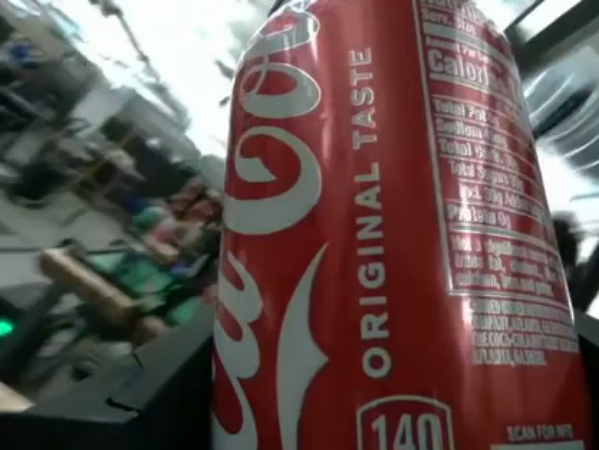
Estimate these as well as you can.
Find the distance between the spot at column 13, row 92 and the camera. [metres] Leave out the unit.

4.98

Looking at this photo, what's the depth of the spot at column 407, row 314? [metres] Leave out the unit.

0.06

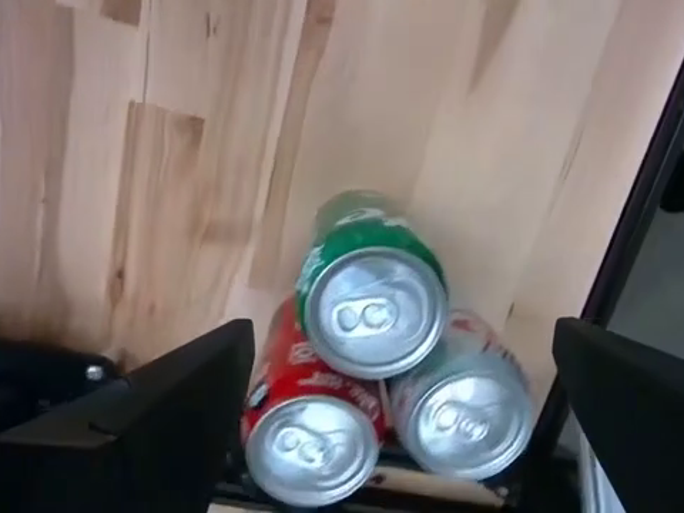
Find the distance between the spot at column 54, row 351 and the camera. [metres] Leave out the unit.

0.30

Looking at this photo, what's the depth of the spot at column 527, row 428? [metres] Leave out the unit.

0.21

